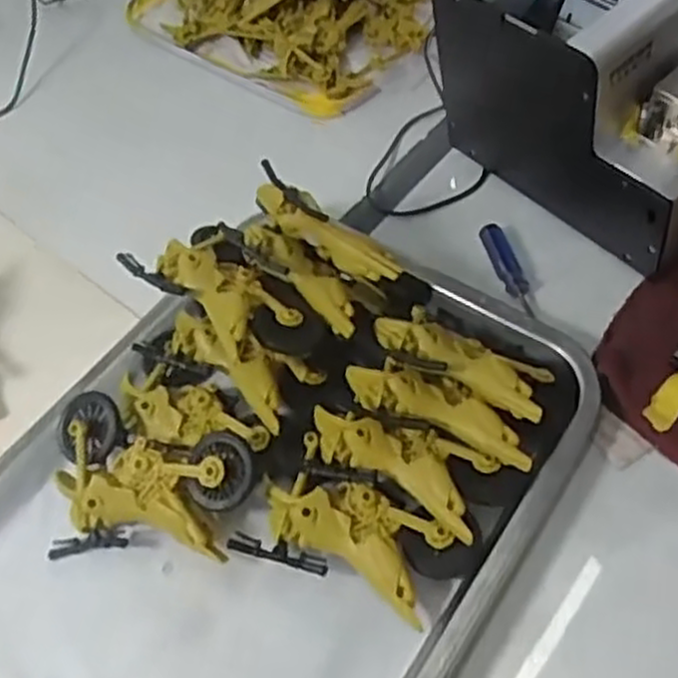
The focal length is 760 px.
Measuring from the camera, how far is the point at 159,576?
0.419 m

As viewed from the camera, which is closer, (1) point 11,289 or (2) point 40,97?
(1) point 11,289

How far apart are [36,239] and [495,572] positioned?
0.401 m

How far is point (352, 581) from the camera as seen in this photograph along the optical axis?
1.291 ft

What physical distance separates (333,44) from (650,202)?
0.314 metres

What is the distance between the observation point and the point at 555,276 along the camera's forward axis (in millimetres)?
467

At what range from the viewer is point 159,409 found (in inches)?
17.64

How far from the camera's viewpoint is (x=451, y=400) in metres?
0.405

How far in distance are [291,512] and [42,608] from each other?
13.4 centimetres

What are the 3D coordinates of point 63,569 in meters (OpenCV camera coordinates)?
(-0.137, 0.114, 0.432)

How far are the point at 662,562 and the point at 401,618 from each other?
0.127 meters

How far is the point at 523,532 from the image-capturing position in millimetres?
380

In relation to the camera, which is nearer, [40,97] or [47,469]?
[47,469]

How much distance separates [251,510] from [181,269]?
135mm

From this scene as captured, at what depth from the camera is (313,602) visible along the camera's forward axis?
39.6 cm

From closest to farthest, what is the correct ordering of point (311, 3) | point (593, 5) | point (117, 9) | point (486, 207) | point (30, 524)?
point (593, 5) → point (30, 524) → point (486, 207) → point (311, 3) → point (117, 9)

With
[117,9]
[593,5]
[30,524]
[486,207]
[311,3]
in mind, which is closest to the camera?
[593,5]

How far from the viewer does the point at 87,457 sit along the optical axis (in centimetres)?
43.7

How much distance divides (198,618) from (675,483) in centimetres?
24.7

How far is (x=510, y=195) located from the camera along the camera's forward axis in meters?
0.501

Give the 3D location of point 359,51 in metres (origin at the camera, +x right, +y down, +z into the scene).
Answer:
(0.016, -0.234, 0.601)

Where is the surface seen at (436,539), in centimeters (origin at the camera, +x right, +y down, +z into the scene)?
(4.9, 9.6, 38.5)

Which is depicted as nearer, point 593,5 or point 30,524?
point 593,5
